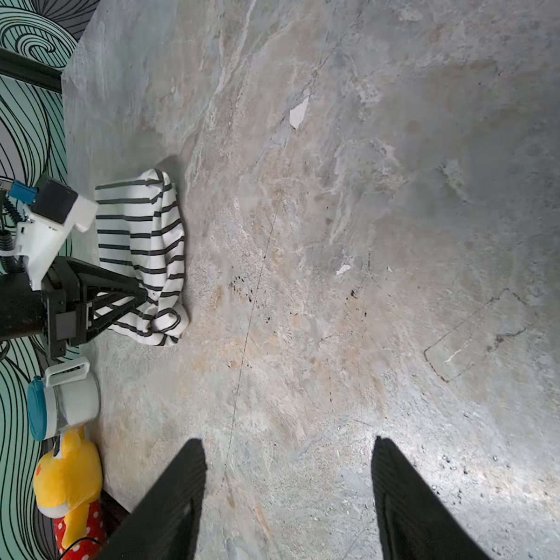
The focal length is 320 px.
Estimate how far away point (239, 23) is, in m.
0.268
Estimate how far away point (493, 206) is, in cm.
15.3
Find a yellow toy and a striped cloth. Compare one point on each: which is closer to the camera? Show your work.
Yellow toy: pixel (66, 481), depth: about 45.8 cm
Striped cloth: pixel (138, 214), depth: about 35.2 cm
Compare the depths: 35.2 < 45.8
Closer: striped cloth
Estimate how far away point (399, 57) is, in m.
0.180
